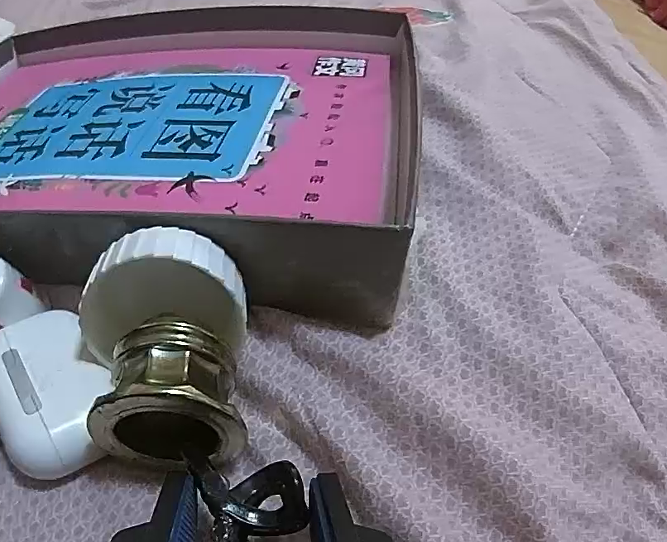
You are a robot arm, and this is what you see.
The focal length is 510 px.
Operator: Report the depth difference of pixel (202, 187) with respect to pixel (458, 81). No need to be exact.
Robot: -3 inches
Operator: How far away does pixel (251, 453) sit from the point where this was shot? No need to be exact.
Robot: 5 inches
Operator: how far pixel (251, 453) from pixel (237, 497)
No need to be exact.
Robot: 1 inch
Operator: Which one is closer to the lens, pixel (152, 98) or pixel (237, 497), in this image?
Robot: pixel (237, 497)
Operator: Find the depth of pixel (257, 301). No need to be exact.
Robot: 7 inches
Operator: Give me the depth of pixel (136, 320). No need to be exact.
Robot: 5 inches
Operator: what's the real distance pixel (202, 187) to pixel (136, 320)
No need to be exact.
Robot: 3 inches
